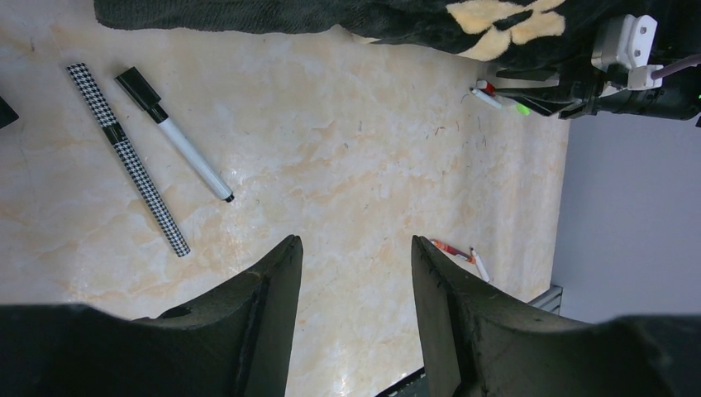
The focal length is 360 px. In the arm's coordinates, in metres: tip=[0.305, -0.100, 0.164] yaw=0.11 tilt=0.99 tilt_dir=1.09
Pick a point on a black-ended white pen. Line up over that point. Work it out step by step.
Black-ended white pen: at (132, 82)
Where the gripper would land: (221, 208)
Error right in the picture ≈ -0.057 m
Error up in the picture ≈ 0.081 m
Picture right, in the arm's axes = (cos(yaw), sin(yaw)) = (cos(0.11), sin(0.11)) = (0.994, 0.110)
Picture up, in the arm's axes = (-sin(yaw), cos(yaw)) = (-0.110, 0.994)
Move = error right * picture right + error up * picture up = -0.057 * (0.994, 0.110) + 0.081 * (-0.110, 0.994) = (-0.066, 0.074) m
Goal = tip + move = (0.305, -0.100) + (-0.066, 0.074) = (0.239, -0.026) m
Length of the move = sqrt((-0.066)^2 + 0.074^2) = 0.099 m
Lined up to begin with (within 0.02 m)? 0.099 >= 0.02, so no
